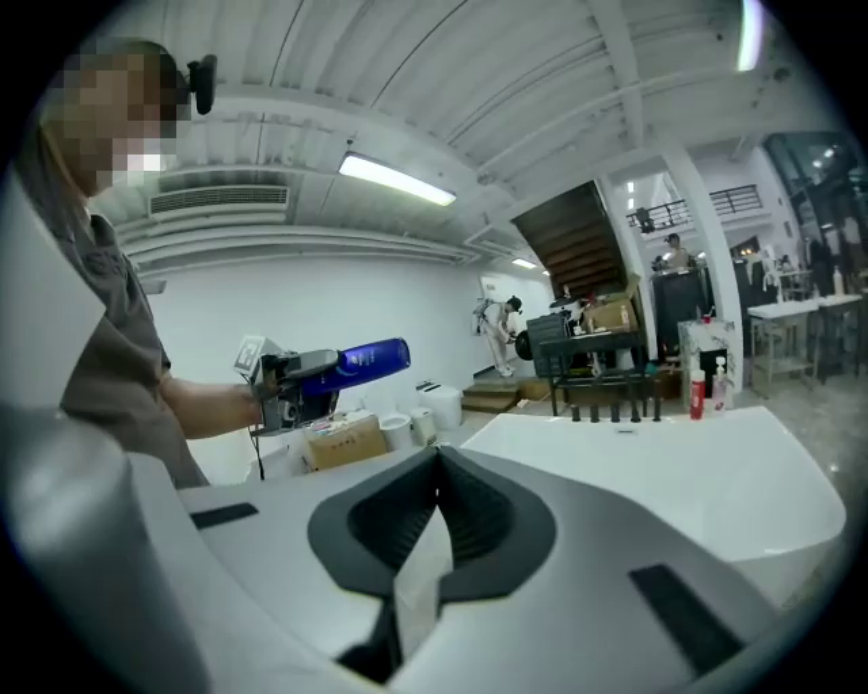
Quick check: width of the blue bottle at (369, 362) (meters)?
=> 0.050 meters
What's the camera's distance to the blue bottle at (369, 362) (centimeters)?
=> 27.2 centimeters
